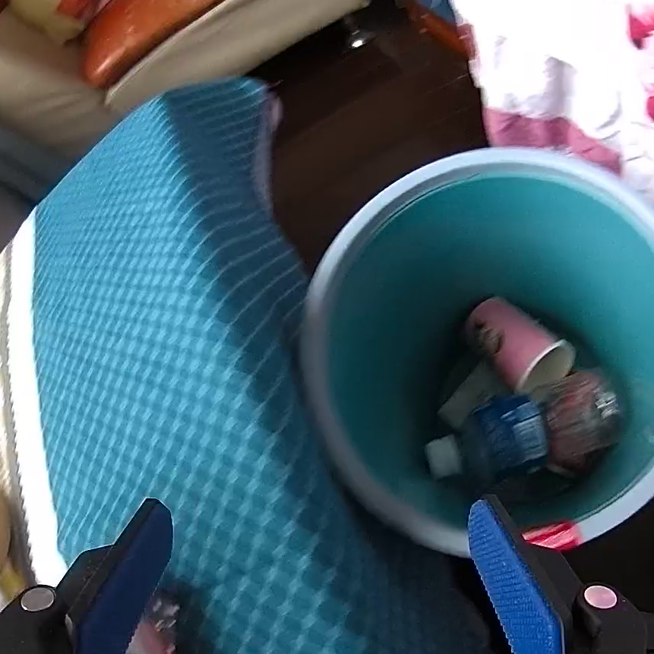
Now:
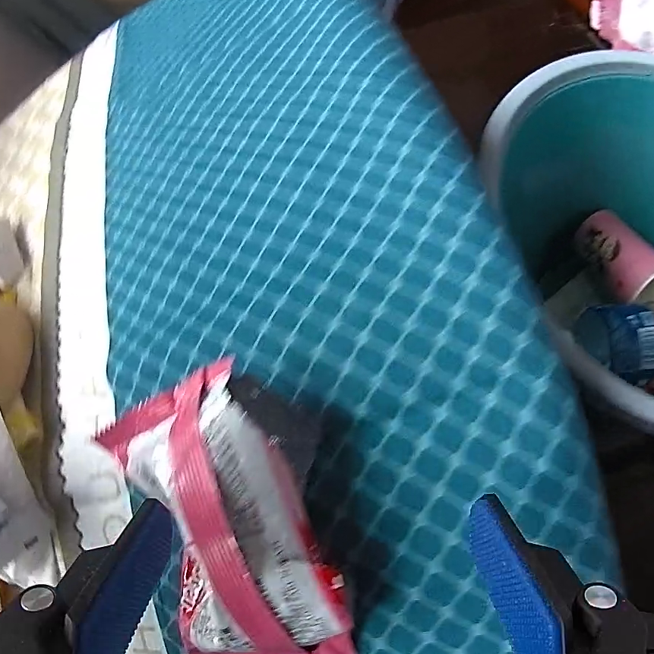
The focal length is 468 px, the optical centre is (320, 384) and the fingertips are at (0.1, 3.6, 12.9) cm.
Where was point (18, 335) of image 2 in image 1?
out of view
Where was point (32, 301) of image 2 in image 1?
[4, 487]
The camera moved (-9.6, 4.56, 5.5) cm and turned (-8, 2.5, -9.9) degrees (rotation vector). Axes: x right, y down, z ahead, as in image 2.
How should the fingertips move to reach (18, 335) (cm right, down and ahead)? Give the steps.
Same point in image 1: out of view, so can't triangulate
Depth by eye ≈ 22.9 cm
Right of the camera ≈ -17.5 cm
Down from the camera ≈ -2.8 cm
From the fingertips = (right, down, depth) - fingertips = (-17.5, -2.8, 22.9) - (0.1, 3.6, 12.9) = (-17.6, -6.4, 10.0) cm
If I closed now, would that point be between the fingertips? no
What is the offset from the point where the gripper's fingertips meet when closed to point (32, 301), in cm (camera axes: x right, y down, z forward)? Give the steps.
Same point in image 1: (4, 487)
Lens distortion: too large to triangulate
Depth by eye ≈ 25.2 cm
Right of the camera ≈ -18.2 cm
Down from the camera ≈ -5.2 cm
From the fingertips = (right, down, depth) - fingertips = (-18.2, -5.2, 25.2) - (0.1, 3.6, 12.9) = (-18.3, -8.8, 12.3) cm
If I closed now, would that point be between the fingertips? no
